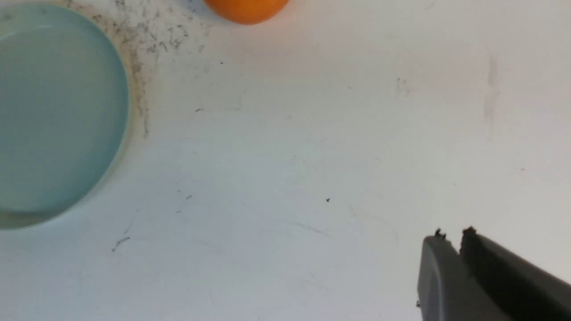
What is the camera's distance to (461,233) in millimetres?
284

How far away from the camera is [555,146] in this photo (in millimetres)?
288

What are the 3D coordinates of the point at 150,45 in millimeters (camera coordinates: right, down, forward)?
(-120, -102, 340)

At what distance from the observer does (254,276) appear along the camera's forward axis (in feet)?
0.967

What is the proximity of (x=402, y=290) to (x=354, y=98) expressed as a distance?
5.69 inches

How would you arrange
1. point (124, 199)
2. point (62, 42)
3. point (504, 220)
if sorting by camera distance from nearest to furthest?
point (504, 220), point (124, 199), point (62, 42)

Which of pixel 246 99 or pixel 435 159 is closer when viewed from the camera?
pixel 435 159

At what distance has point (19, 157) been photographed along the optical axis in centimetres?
33.2

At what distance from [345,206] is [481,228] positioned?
94 millimetres

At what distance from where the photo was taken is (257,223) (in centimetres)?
30.2

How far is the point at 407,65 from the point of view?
12.27 inches

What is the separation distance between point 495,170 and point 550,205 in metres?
0.042

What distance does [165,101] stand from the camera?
0.329m

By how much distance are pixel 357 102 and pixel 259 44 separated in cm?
9.4

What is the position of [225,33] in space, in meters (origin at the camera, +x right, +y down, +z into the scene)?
(-0.057, -0.111, 0.335)

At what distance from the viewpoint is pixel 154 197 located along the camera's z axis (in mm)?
315

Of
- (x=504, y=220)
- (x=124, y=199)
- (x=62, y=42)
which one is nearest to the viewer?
(x=504, y=220)

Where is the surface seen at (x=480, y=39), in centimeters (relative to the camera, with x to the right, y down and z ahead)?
(14.1, -9.8, 30.9)

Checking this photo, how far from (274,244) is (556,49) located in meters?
0.254

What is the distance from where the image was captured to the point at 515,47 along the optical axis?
1.000ft

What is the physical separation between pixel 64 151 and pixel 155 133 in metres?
0.075

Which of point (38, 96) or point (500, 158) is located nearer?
point (500, 158)

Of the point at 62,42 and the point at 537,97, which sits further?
the point at 62,42
